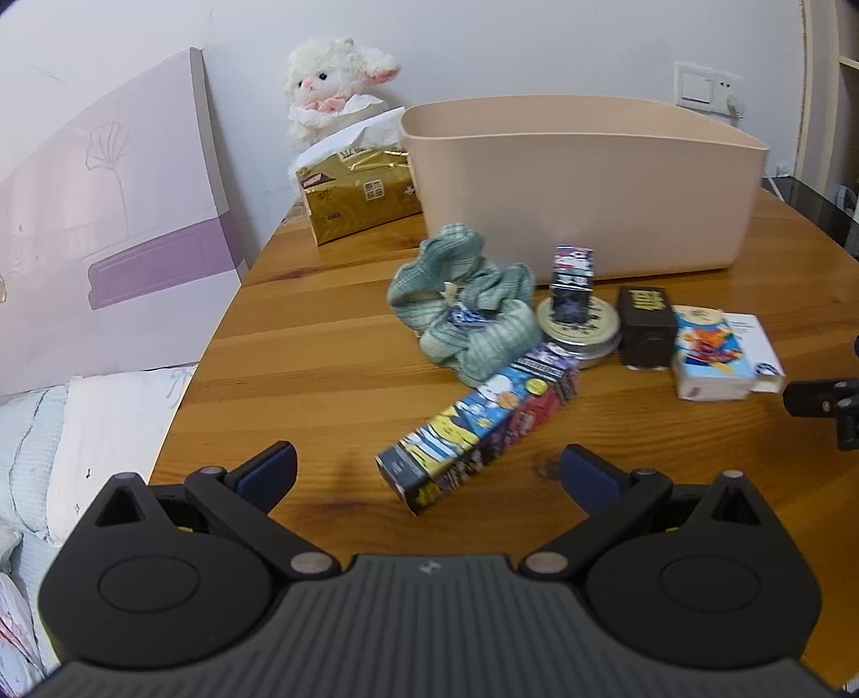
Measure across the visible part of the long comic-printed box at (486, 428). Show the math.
Actual span ~ 3.3 cm
Edge pixels: (464, 396), (502, 452)
Apparent span = sqrt((502 - 464)**2 + (452 - 396)**2) = 68 px
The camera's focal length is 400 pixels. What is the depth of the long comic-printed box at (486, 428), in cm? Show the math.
Distance = focal length * actual span / apparent span = 400 * 3.3 / 68 = 19.4 cm
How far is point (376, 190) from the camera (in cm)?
38.9
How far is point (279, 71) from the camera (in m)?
0.487
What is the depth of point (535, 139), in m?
0.203
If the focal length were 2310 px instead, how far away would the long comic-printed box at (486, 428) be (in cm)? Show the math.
Distance = focal length * actual span / apparent span = 2310 * 3.3 / 68 = 112.1 cm
